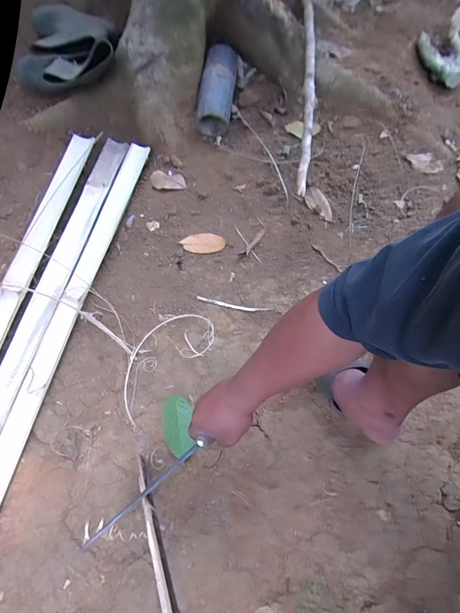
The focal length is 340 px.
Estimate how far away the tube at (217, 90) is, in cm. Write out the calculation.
Endpoints: (223, 44), (208, 136)
Physical span ~ 26.0 cm
Span in the image = sqrt((223 - 208)**2 + (136 - 44)**2) = 93 px
Distance from the camera = focal length * physical span / span in the image = 340 * 26.0 / 93 = 95.1 cm
